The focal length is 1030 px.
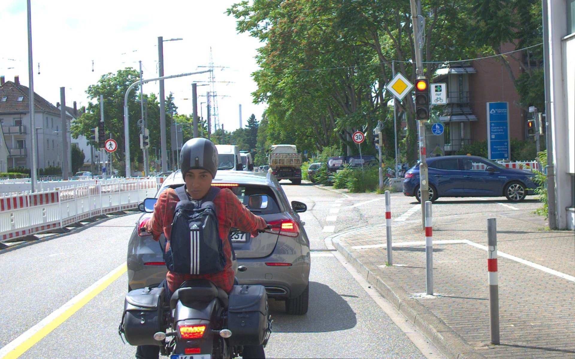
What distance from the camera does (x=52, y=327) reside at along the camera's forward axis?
9.51m

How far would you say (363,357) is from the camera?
8.12 meters

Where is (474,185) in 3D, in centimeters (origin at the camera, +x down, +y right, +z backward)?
(27, 567, -3084)

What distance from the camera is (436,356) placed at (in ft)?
26.6

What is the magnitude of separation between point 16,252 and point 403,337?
1264cm

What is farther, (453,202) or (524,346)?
(453,202)

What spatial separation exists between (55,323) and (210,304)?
467cm

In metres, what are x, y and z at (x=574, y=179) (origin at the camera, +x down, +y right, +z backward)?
(0.07, 5.28, -18.76)

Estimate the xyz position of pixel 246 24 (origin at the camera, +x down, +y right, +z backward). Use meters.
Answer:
(-10.47, -2.73, -71.27)

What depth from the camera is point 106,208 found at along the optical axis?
31.0 m

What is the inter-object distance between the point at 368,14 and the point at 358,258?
3538 cm

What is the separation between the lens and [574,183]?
18.8 metres

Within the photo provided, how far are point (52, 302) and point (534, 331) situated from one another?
5635 mm

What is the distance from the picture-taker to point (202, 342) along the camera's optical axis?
5.54 metres

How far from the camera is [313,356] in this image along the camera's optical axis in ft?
26.7

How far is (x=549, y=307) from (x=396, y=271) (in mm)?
3844

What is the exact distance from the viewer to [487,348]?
7790 mm

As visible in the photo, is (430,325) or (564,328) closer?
(564,328)

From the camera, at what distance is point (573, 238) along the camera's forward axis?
17294 mm

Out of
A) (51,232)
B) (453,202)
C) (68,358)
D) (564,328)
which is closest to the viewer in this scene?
(68,358)

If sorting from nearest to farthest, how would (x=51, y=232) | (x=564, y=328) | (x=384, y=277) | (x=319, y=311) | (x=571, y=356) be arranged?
(x=571, y=356), (x=564, y=328), (x=319, y=311), (x=384, y=277), (x=51, y=232)

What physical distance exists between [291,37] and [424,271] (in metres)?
42.3
